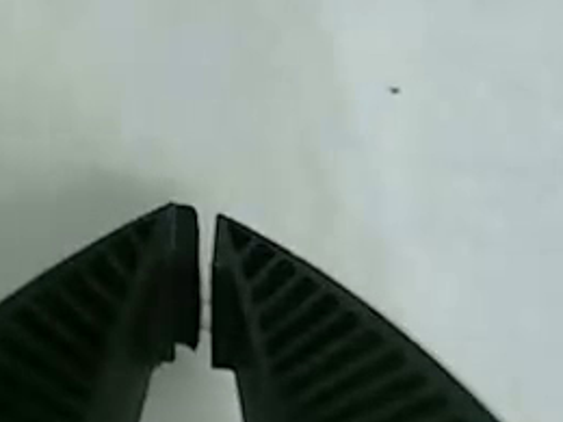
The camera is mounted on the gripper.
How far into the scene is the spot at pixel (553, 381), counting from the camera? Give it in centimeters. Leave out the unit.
14

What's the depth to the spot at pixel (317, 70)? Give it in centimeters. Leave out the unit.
13

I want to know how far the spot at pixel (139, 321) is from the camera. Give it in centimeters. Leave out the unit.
11

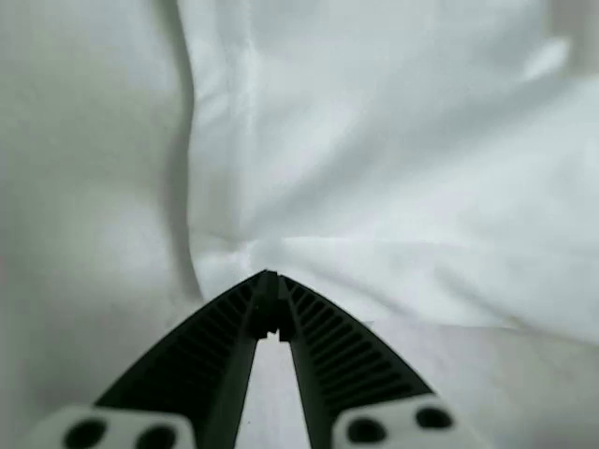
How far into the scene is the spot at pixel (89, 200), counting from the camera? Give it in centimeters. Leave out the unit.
15

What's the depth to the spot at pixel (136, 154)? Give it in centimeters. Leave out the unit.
15

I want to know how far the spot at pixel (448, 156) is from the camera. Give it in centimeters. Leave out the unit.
15

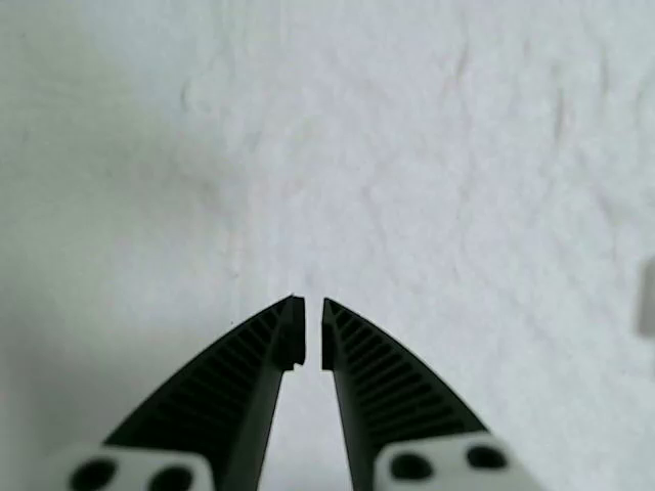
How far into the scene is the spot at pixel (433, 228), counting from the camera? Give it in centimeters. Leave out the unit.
18

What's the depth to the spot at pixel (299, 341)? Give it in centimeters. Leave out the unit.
12

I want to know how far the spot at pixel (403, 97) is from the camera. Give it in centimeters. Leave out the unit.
17

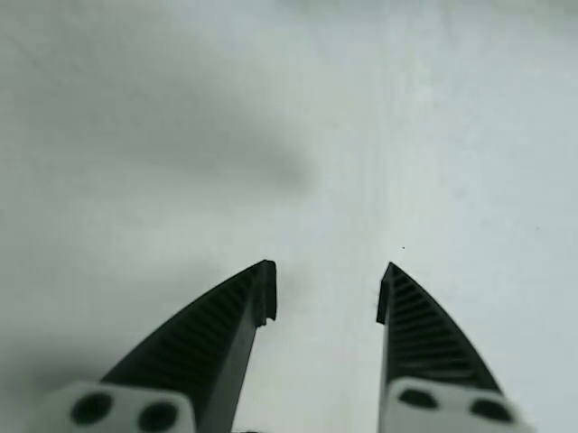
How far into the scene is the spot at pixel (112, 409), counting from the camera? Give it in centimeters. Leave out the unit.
7

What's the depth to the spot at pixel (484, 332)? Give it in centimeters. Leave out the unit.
18

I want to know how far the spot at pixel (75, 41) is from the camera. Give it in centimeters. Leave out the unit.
15

